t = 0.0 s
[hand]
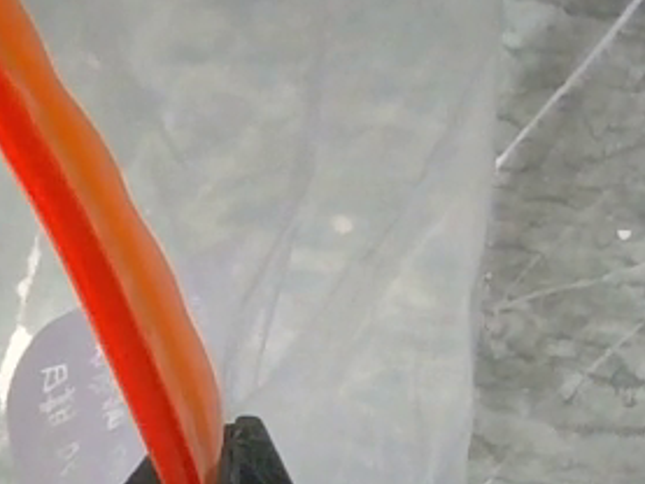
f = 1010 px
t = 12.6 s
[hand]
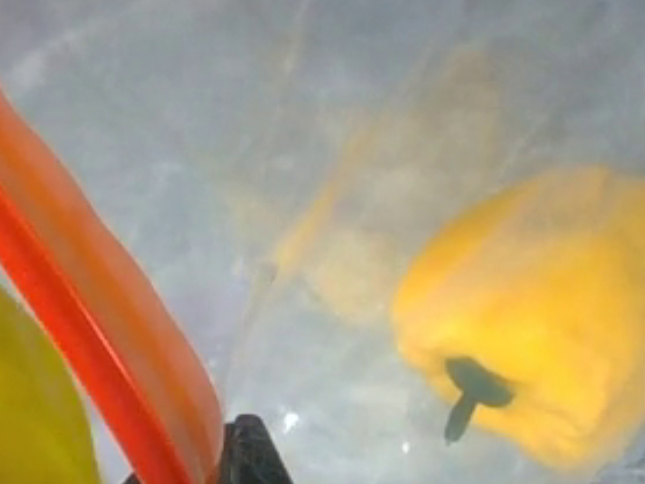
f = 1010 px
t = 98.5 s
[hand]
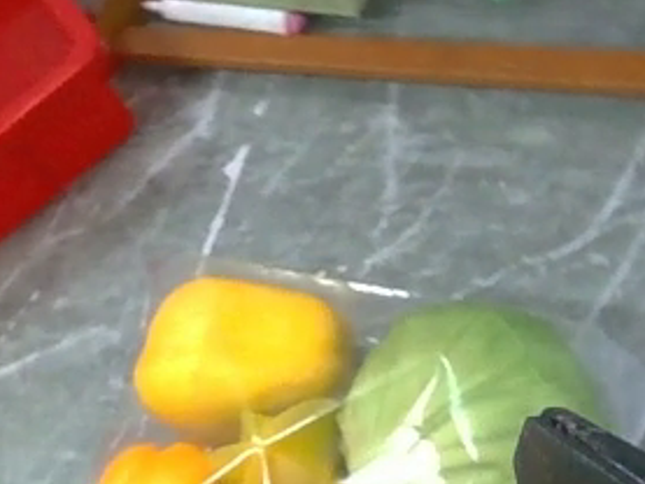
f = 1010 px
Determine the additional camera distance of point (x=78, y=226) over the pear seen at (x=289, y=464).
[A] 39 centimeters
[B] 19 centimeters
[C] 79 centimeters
[B]
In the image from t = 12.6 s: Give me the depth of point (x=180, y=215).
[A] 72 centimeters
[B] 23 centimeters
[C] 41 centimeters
[C]
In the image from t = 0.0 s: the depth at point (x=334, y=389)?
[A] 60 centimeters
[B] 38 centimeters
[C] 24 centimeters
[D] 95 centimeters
[B]
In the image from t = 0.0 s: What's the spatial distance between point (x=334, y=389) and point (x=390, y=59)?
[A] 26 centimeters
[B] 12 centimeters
[B]
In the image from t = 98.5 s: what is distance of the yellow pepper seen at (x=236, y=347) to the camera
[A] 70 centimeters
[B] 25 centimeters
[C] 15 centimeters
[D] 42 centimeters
[D]
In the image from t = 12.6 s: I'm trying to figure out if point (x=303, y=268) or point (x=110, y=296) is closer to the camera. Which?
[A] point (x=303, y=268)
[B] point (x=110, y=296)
[B]
